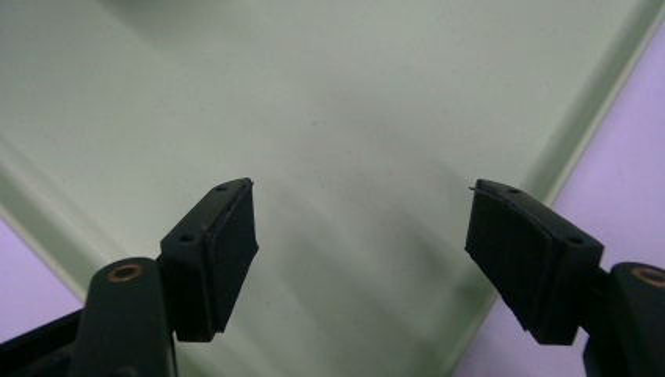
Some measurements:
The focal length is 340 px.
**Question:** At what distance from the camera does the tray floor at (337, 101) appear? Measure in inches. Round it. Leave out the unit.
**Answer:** 7

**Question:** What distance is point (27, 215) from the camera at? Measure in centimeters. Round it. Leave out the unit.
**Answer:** 15

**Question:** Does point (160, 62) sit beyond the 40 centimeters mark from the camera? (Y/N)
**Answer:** N

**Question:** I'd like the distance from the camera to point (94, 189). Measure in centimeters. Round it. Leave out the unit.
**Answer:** 16

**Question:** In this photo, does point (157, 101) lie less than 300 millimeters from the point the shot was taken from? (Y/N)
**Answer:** Y

